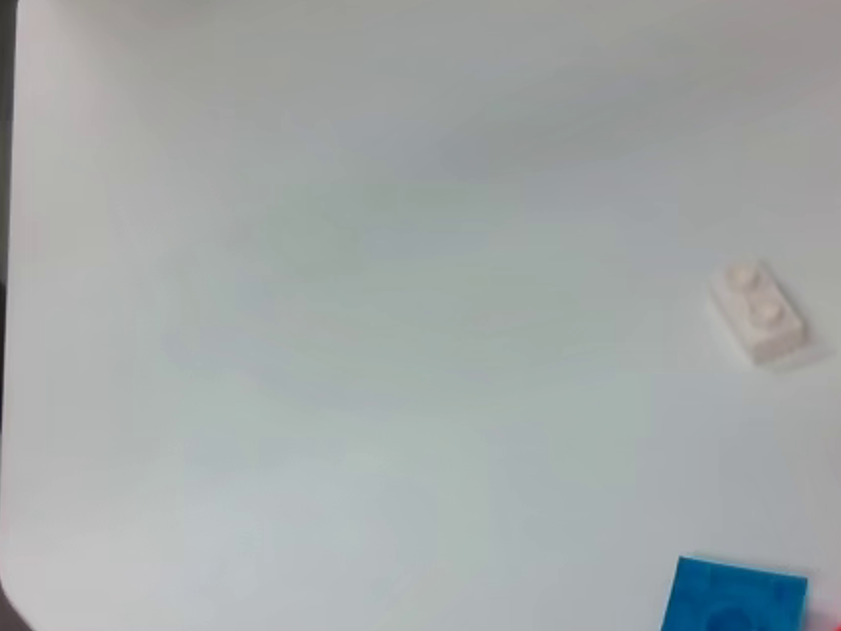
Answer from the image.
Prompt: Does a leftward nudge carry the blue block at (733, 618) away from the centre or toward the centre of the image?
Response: Toward the centre.

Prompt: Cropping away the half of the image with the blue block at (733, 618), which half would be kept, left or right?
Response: Left.

